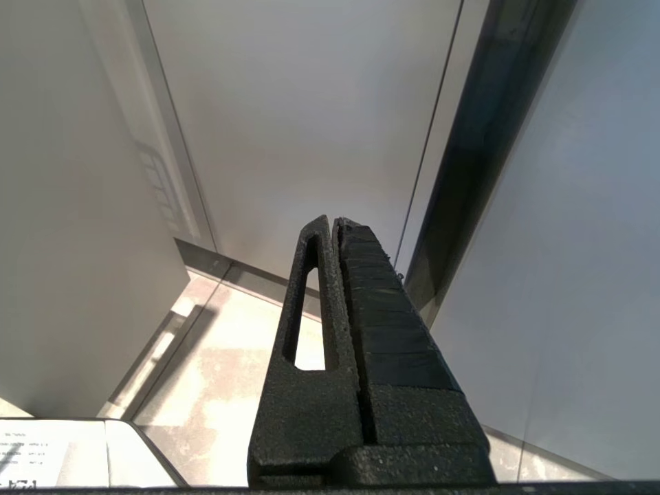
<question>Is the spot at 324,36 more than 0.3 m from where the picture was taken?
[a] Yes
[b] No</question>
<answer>a</answer>
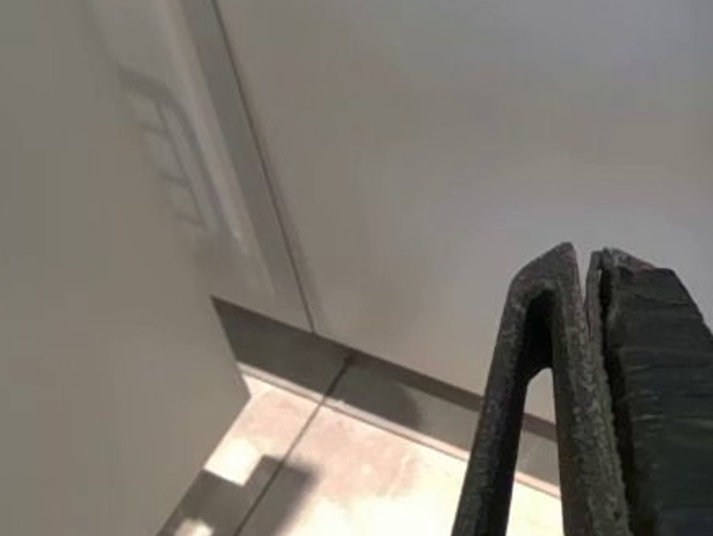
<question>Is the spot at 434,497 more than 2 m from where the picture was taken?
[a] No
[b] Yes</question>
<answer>a</answer>
